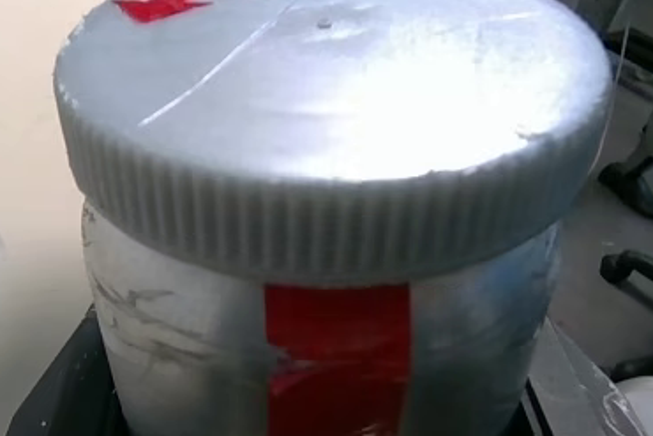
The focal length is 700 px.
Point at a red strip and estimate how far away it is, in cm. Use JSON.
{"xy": [337, 394], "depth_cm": 6.7}
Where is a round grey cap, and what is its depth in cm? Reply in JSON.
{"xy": [345, 115], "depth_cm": 6.0}
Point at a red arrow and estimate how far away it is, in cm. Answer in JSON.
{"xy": [172, 0], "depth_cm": 7.8}
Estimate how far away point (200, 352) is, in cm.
6.8
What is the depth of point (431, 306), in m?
0.063
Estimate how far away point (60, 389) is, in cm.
8.8
